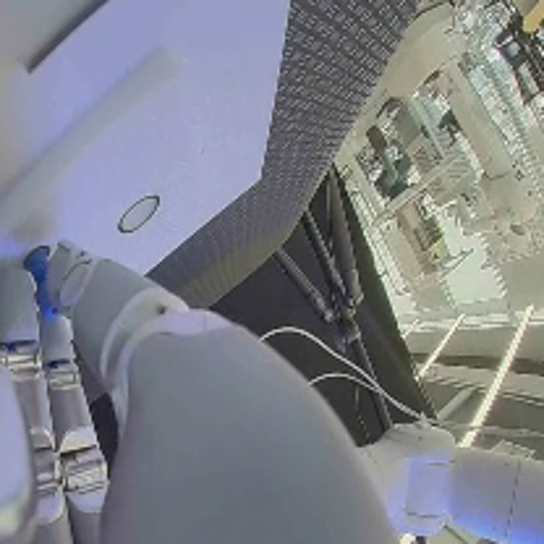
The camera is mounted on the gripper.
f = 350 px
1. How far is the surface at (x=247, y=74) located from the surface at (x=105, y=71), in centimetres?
7.3 cm
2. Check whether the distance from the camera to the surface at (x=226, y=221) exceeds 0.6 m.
No
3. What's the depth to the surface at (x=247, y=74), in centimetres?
14.6 cm
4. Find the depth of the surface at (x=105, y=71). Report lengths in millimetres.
85 mm
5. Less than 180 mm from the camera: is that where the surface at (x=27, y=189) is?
Yes
